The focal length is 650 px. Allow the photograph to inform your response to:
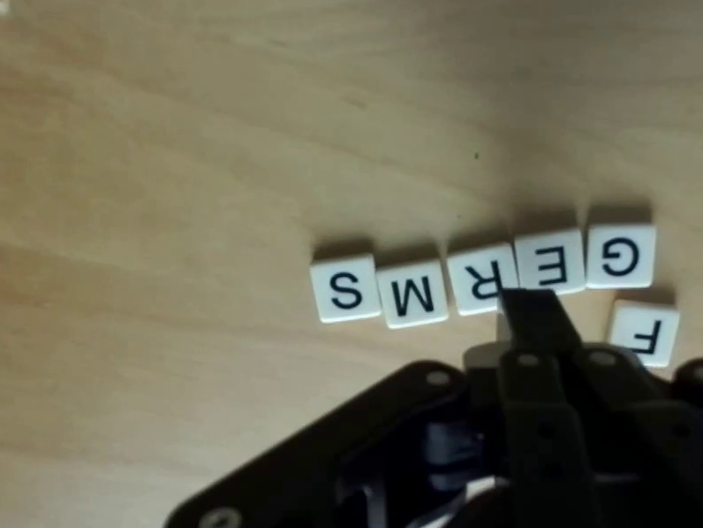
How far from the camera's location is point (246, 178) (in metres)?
0.186

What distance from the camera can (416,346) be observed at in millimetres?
197

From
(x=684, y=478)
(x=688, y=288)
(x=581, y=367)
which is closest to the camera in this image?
(x=684, y=478)

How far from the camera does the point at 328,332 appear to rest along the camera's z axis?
0.199 m

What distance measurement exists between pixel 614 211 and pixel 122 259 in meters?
0.143

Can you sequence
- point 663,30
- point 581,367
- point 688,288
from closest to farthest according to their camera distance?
1. point 581,367
2. point 663,30
3. point 688,288

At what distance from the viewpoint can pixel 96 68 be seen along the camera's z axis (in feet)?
0.592

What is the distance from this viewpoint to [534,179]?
176 millimetres

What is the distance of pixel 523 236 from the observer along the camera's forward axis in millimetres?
180

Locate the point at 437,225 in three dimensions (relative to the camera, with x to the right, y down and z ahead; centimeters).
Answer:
(2.5, -1.1, 18.4)

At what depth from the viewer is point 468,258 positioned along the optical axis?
182 mm

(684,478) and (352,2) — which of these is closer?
(684,478)

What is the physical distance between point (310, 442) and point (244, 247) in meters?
0.098

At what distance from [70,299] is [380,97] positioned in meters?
0.111

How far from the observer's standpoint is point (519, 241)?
17.9 cm

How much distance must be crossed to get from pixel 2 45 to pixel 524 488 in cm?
17.4

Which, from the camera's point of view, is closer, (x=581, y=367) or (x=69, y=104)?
(x=581, y=367)

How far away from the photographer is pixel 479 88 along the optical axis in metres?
0.170

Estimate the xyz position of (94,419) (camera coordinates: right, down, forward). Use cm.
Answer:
(-8.1, 5.0, 21.8)

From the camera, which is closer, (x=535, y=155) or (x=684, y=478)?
(x=684, y=478)

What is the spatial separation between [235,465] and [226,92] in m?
0.119

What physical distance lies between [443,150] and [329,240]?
42mm

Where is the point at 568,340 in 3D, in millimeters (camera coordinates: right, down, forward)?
(46, 16, 135)
